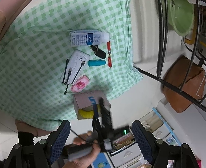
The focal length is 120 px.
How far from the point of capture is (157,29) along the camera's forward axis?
41.7 centimetres

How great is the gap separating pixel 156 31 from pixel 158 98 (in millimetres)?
773

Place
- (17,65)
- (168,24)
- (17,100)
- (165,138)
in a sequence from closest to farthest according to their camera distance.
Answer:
(17,65) < (17,100) < (168,24) < (165,138)

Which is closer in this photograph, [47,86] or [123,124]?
[47,86]

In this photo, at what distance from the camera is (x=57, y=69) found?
1.103 ft

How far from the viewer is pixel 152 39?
447 millimetres

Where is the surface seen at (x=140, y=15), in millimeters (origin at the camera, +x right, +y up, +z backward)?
(157, 297, -336)

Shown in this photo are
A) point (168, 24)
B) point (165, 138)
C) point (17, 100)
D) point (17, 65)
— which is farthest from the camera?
point (165, 138)

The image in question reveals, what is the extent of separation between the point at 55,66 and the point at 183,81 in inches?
17.98

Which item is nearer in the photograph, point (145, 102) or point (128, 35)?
point (128, 35)

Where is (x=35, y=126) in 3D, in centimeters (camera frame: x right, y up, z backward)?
(-34.5, -20.5, -39.0)

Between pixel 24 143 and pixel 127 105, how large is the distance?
2.352 feet

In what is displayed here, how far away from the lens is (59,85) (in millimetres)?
377

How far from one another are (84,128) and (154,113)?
866 millimetres

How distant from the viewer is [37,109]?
1.257ft

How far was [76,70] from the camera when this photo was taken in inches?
14.23

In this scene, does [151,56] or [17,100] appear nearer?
[17,100]

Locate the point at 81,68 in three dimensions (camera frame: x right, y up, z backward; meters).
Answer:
(-0.078, 0.057, -0.368)

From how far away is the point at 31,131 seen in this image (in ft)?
1.177

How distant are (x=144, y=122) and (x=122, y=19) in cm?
108.8

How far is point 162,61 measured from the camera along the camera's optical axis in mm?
310

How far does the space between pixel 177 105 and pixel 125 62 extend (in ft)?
2.053

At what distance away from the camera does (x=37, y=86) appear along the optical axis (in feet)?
1.083
